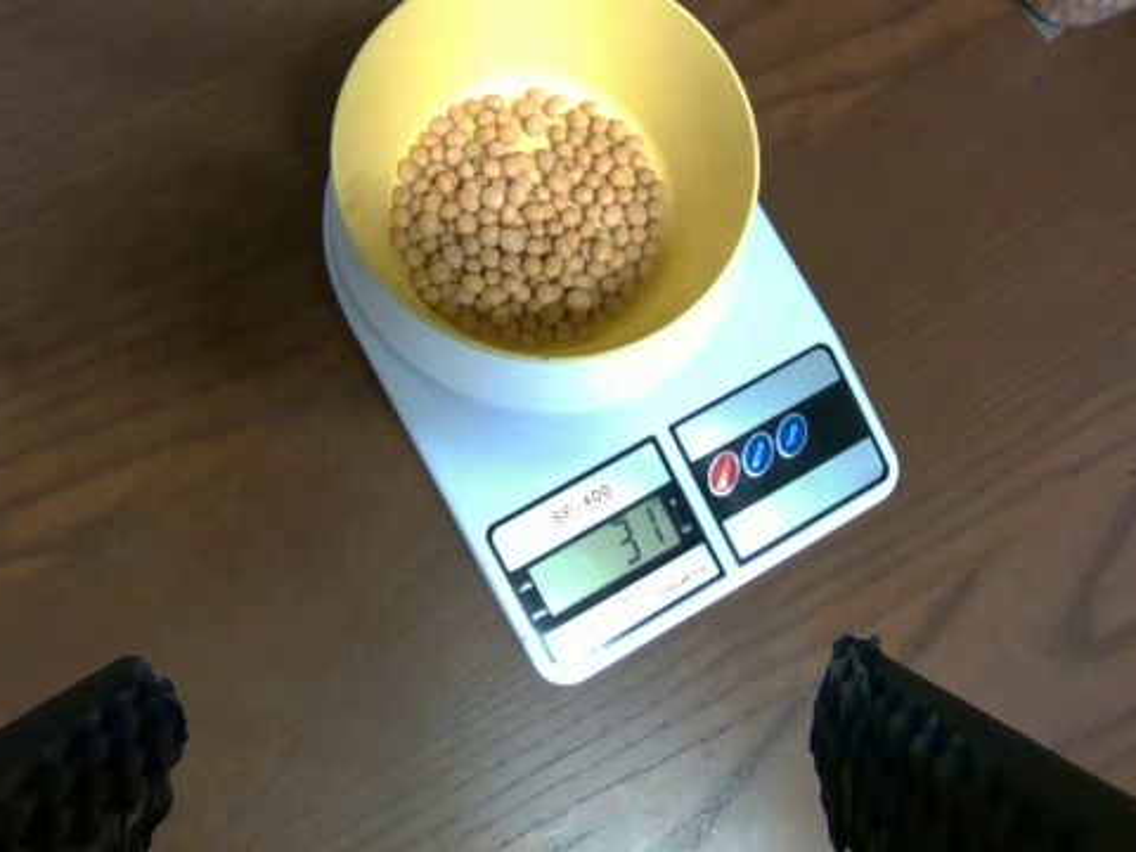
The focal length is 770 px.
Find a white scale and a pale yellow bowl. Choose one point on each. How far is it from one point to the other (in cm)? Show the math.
White scale: at (630, 505), depth ≈ 26.4 cm
Pale yellow bowl: at (625, 55), depth ≈ 23.8 cm
Gap in the image plane ≈ 14.3 cm
Depth gap = 26.4 - 23.8 = 2.6 cm
Straight-line distance = sqrt(gap in the image plane^2 + depth gap^2) = sqrt(14.3^2 + 2.6^2) = 14.5 cm
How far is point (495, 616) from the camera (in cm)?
27.4
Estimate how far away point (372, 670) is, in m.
0.27
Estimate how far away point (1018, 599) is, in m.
0.29
